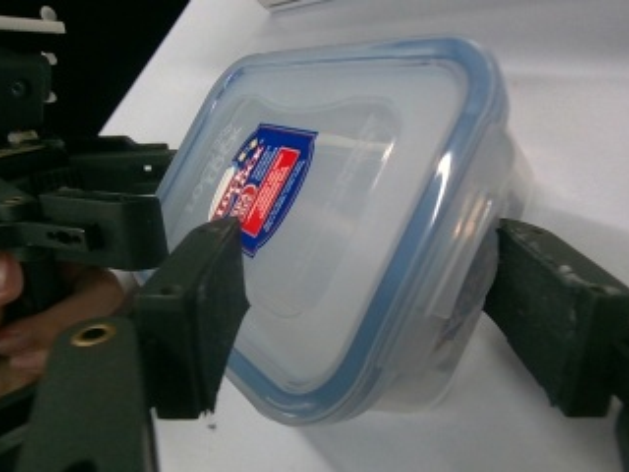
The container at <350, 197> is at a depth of 10 cm.
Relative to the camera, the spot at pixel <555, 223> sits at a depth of 12 cm.
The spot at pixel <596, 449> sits 8 cm from the camera.
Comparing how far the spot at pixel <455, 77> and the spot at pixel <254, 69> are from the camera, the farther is the spot at pixel <254, 69>.
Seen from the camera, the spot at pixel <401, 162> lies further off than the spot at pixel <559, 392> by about 2 cm.
